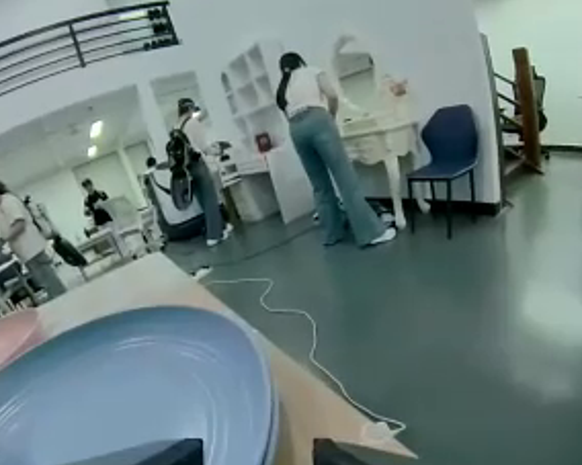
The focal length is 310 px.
Compute the depth of the spot at pixel (503, 158) in camera coordinates. I need it in centimetres.
=> ~214cm
Compute the depth of the spot at pixel (97, 252) in camera coordinates. I need it in centimetres.
=> ~409cm
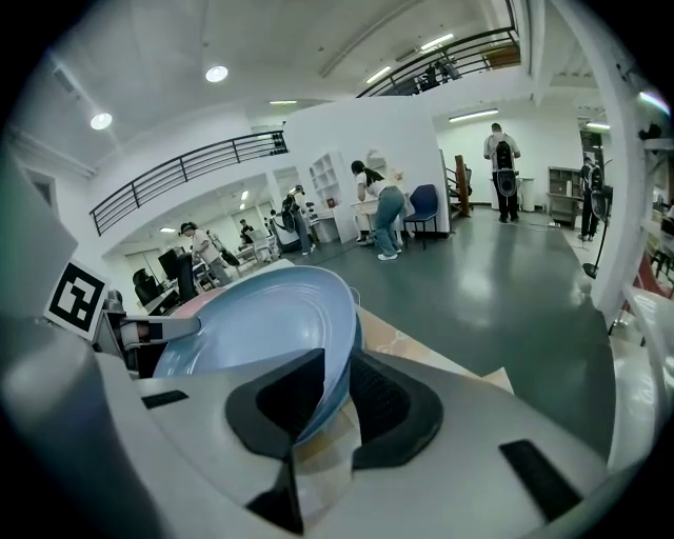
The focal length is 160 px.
Compute the depth of the spot at pixel (317, 247) in camera coordinates. I need it in centimetres.
=> ~354cm
Compute the depth of the spot at pixel (206, 271) in camera coordinates. I need it in centimetres.
=> ~304cm
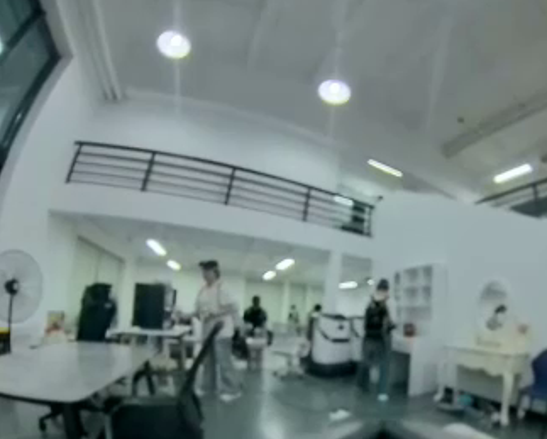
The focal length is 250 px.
Compute the depth of the spot at pixel (363, 229) in camera coordinates. I need it in centimetres.
=> ~566cm
Compute the depth of the spot at pixel (517, 400) in camera coordinates. I need it in centimetres.
=> ~116cm
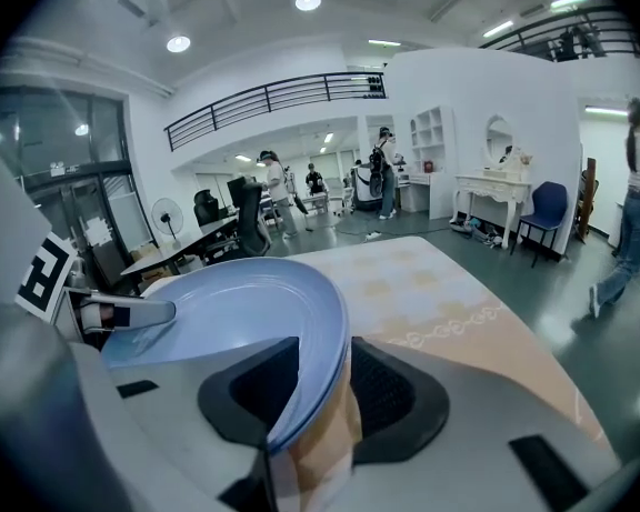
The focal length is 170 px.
Compute the depth of the spot at pixel (477, 232) in camera coordinates. I need it in centimetres.
=> ~157cm
Compute the depth of the spot at pixel (276, 201) in camera coordinates. I need it in centimetres.
=> ~268cm
